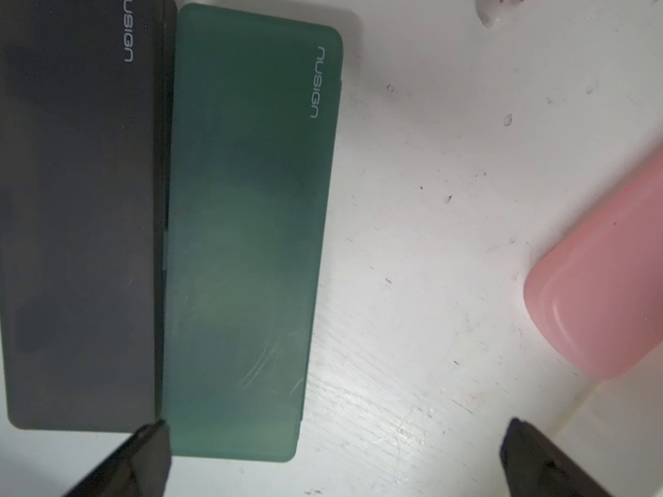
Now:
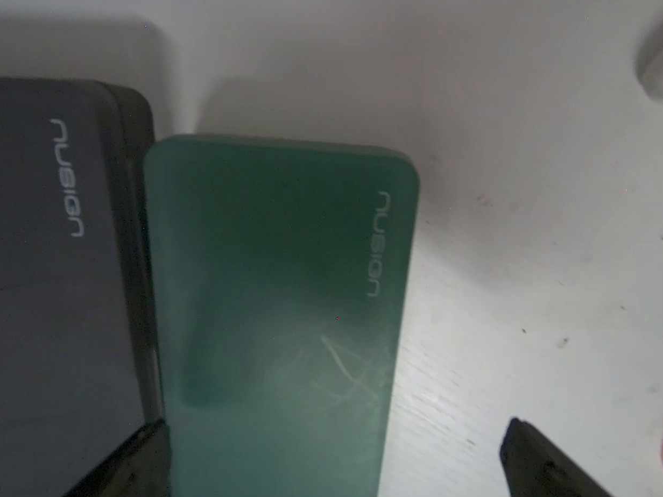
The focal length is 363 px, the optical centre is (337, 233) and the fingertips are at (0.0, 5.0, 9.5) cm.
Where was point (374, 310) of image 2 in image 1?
[314, 128]
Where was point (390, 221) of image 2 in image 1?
[325, 67]
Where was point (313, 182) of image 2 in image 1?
[279, 36]
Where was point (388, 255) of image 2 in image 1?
[324, 90]
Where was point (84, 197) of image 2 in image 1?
[137, 34]
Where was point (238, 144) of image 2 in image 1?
[235, 10]
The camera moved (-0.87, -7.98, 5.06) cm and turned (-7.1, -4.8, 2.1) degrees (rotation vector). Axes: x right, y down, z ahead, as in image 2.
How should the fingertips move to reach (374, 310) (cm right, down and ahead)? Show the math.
Same point in image 1: (314, 128)
Lens distortion: small
Without the rotation = (314, 128) rotated by (7.1, 4.8, -2.1) degrees = (339, 78)
Shift in y = 78 - 310 = -232 px
Pixels from centre = 78 - 233 = -155 px
Depth = (focal length * move down - pixels from centre * move ahead) / shift = (363 * (-7.98) - (-155) * 5.06) / (-232) = (-2896.74 - (-784.3)) / (-232) = -2112.44 / (-232) = 9.1 cm
Right of the camera = (x - centre x) * depth / focal length = (374 - 337) * 9.1 / 363 = 0.9 cm
Down from the camera = (y - centre y) * depth / focal length = (310 - 233) * 9.1 / 363 = 1.9 cm
From the fingertips = (right, down, depth) - fingertips = (0.9, 1.9, 9.1) - (0.0, 5.0, 9.5) = (0.9, -3.1, -0.4) cm
Would the fingertips close on that exact spot? no
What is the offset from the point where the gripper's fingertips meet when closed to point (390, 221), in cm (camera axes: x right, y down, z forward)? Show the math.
Same point in image 1: (325, 67)
Lens distortion: small, but non-square pixels can throw off triangulation
Estimated depth ≈ 9.1 cm
Right of the camera = (x - centre x) * depth / focal length = (390 - 337) * 9.1 / 363 = 1.3 cm
Down from the camera = (y - centre y) * depth / focal length = (221 - 233) * 9.1 / 363 = -0.3 cm
From the fingertips = (right, down, depth) - fingertips = (1.3, -0.3, 9.1) - (0.0, 5.0, 9.5) = (1.3, -5.3, -0.4) cm
Would the fingertips close on that exact spot? no
